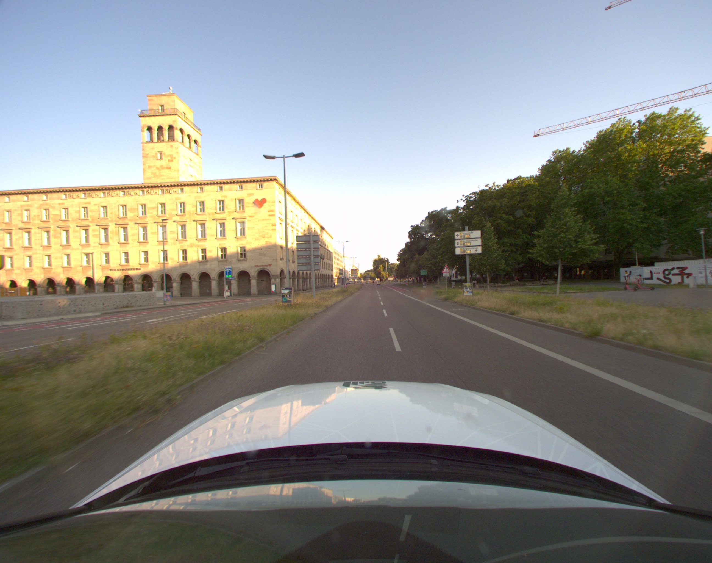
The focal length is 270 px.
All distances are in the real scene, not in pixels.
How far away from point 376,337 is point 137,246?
5684cm

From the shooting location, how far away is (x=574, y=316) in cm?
867

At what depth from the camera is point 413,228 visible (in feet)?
248

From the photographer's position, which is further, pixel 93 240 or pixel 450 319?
pixel 93 240

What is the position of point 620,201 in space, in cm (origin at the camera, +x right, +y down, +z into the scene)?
(3633, -1080, 3722)

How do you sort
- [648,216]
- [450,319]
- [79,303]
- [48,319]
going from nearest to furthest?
[450,319] → [48,319] → [79,303] → [648,216]

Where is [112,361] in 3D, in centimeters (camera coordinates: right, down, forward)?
(-414, 134, 444)

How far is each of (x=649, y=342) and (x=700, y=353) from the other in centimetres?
92

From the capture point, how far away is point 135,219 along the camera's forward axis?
47.2 meters

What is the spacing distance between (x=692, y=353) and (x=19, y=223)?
8113cm

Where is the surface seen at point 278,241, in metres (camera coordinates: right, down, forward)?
(-14.59, -6.66, 47.02)

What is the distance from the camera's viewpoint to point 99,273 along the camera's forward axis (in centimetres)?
4750

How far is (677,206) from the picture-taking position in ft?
124

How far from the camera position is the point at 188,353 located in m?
4.71

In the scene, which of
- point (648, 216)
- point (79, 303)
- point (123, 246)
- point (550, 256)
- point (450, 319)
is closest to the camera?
point (450, 319)

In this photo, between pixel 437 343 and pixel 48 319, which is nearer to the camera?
pixel 437 343

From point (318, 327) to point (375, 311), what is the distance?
17.3ft

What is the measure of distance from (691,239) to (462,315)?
44392 mm

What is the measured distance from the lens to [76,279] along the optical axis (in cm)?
4767

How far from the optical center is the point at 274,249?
151 ft

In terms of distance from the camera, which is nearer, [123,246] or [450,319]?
[450,319]

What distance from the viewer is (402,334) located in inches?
304

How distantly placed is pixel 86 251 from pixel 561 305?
6836cm
